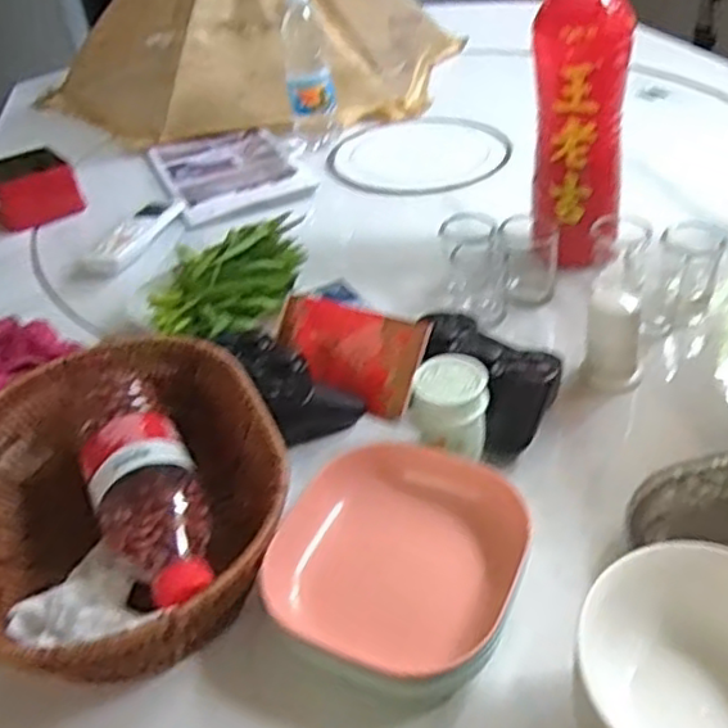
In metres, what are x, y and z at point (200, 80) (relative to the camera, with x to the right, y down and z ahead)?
(-0.251, -0.439, 1.169)

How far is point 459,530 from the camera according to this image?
48.8 cm

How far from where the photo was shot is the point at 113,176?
105.7 centimetres

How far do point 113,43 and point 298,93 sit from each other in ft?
1.929

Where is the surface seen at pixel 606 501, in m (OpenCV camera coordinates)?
(0.171, 0.096, 0.539)

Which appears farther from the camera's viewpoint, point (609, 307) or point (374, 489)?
point (609, 307)

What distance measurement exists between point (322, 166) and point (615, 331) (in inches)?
24.38

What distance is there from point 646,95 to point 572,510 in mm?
879

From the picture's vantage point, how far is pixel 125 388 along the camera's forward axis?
58.8cm

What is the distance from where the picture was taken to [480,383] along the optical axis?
1.733 ft

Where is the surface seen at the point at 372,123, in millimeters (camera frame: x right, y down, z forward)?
(14, -372, 1154)

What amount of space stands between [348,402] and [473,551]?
164 millimetres

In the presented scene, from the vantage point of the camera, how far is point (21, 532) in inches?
22.13

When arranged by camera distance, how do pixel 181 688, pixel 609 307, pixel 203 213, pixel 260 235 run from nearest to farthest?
pixel 181 688 → pixel 609 307 → pixel 260 235 → pixel 203 213

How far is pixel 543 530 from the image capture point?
0.522 metres

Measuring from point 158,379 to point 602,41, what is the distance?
1.533 feet

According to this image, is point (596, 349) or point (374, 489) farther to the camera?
point (596, 349)

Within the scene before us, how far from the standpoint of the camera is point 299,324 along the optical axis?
2.198ft

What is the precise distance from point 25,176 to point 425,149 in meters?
0.550

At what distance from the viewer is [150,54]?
1.464m

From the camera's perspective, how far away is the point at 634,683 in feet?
1.217

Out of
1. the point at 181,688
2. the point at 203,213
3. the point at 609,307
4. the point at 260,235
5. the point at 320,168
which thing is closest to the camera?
the point at 181,688

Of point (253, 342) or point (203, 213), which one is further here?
point (203, 213)
